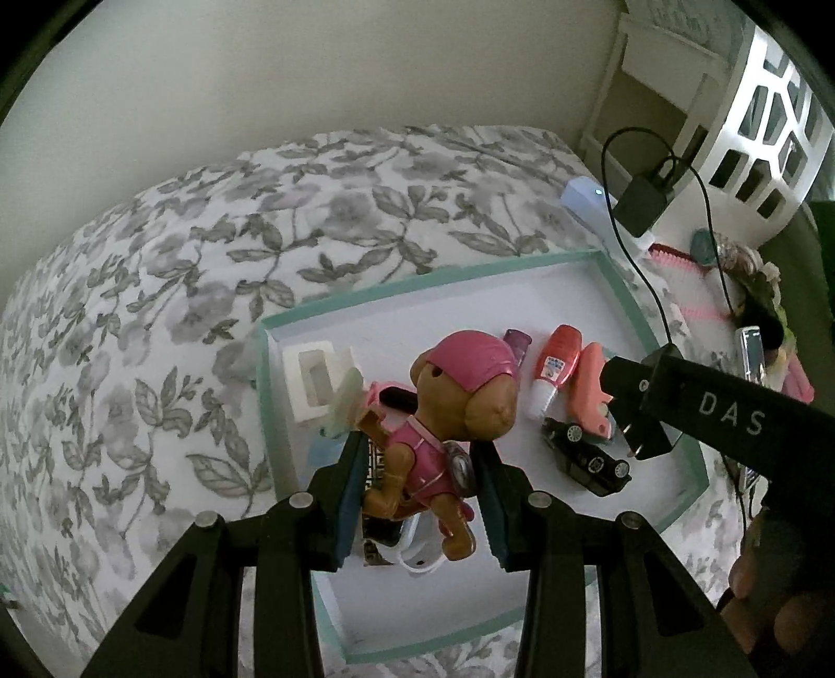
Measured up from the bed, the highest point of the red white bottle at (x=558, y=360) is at 2.3 cm.
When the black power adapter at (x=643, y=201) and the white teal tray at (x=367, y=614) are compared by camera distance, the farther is the black power adapter.
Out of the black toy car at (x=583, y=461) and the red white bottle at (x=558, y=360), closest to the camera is the black toy car.
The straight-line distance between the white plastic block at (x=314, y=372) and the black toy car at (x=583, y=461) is 16.9 cm.
